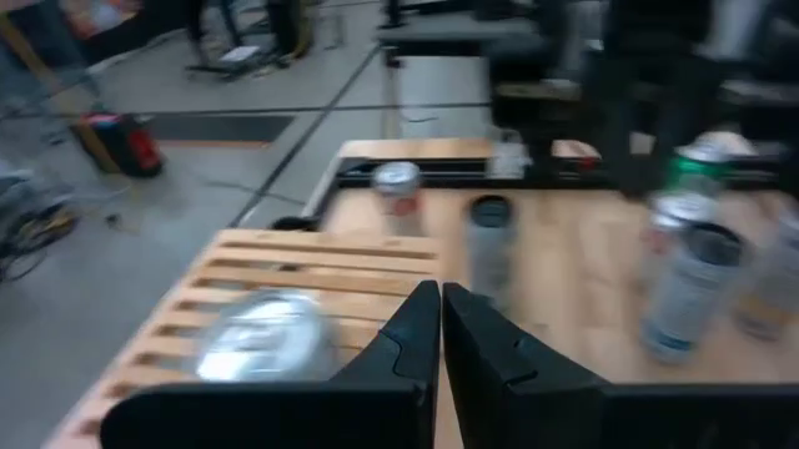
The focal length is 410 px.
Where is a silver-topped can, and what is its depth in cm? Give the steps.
Position in the image: (397, 176)
Endpoints: (380, 199), (419, 198)
Apparent size = √((419 − 380)² + (199 − 198)²) = 39 px
Real size ≈ 5.4 cm
Depth = focal length × real size / apparent size = 410 × 5.4 / 39 = 56.8 cm
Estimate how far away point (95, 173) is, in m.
2.83
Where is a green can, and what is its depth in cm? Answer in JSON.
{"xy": [700, 162], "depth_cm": 49.8}
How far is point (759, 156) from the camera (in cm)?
65.1
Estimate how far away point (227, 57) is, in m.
4.05
